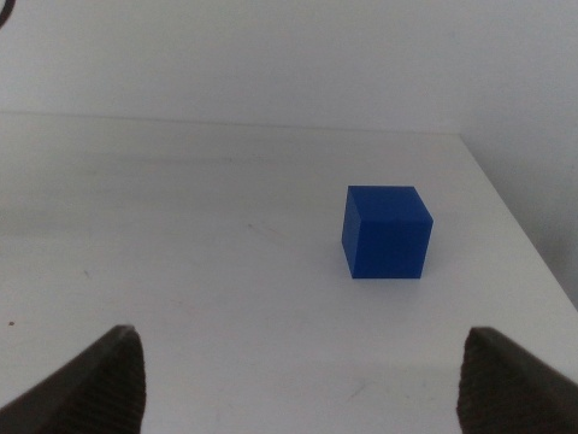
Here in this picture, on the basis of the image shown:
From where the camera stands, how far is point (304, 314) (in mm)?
373

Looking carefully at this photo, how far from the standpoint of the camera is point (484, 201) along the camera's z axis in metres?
0.531

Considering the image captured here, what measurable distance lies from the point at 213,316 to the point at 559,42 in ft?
1.631

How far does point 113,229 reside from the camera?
0.433m

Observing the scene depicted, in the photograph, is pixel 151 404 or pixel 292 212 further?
pixel 292 212

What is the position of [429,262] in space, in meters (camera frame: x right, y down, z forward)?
(0.112, 0.036, 0.438)

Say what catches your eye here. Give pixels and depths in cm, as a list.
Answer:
- blue cube (385, 232): 38.4 cm

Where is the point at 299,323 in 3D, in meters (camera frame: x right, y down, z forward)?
(0.007, 0.071, 0.364)

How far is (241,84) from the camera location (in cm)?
63.4

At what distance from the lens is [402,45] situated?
61.0 centimetres

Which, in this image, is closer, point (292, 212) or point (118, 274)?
point (118, 274)

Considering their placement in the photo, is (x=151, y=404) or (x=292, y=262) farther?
(x=292, y=262)

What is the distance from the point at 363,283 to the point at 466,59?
1.119 ft

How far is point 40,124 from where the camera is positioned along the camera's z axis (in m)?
0.582

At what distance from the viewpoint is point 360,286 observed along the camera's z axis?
0.404 metres

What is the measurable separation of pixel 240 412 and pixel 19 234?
23.3 cm

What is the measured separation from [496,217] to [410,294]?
15.7 cm

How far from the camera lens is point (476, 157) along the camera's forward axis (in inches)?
26.73
